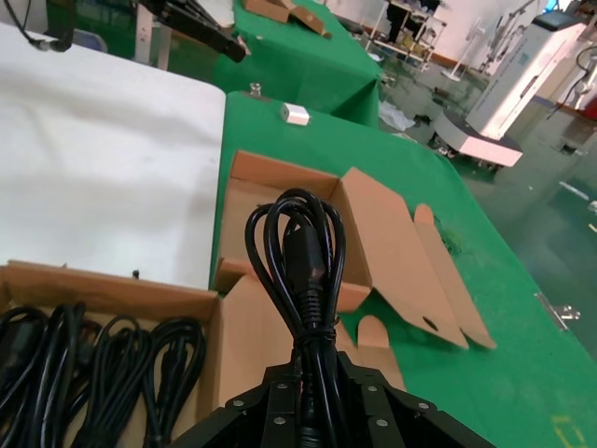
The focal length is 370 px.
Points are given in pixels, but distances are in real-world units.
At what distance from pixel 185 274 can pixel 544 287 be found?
8.131 ft

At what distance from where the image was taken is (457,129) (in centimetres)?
304.5

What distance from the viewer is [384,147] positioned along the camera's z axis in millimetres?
913

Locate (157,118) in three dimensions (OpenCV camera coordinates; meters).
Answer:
(-0.259, -0.196, 0.657)

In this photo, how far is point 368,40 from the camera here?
5448 mm

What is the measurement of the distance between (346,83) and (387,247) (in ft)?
3.33

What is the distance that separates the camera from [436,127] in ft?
10.72

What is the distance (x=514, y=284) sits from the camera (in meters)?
0.66

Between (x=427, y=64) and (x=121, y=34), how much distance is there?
17.796ft

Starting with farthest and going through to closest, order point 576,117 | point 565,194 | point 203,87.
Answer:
point 576,117 → point 565,194 → point 203,87

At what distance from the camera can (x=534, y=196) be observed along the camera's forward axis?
10.892 feet

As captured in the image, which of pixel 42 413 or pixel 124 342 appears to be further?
pixel 124 342

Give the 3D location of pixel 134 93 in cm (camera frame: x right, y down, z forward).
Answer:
(-31.7, -25.4, 69.4)

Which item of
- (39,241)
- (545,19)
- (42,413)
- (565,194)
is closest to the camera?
(42,413)

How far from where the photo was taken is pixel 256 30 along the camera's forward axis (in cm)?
127.3

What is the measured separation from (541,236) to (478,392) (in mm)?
2821

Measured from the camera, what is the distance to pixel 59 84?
2.053ft

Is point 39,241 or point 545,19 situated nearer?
point 39,241

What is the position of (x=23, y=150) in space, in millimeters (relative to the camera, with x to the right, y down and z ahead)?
(-368, -101, 481)

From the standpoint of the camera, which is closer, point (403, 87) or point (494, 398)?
point (494, 398)

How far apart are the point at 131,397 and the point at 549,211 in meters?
3.73

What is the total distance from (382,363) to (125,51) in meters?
2.03

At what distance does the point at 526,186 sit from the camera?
3454 millimetres
